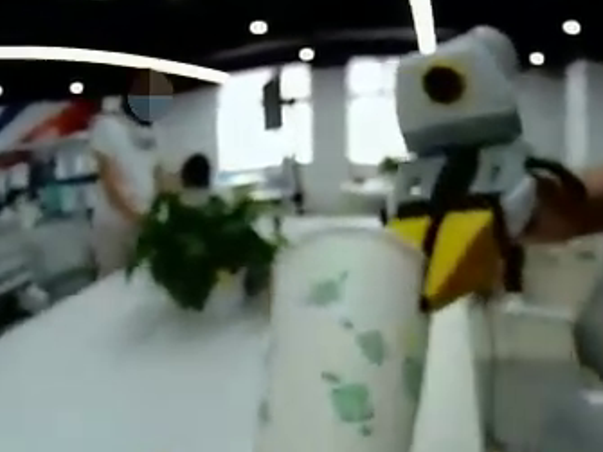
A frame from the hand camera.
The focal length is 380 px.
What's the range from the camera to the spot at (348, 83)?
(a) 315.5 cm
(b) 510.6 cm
b
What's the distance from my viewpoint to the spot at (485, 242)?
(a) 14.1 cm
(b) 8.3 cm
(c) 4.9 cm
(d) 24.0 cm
a
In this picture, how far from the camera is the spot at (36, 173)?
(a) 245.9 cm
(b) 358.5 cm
b
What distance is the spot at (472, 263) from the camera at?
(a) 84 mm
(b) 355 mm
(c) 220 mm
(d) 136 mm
d
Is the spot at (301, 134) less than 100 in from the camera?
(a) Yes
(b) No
b
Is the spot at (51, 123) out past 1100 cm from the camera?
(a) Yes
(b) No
b
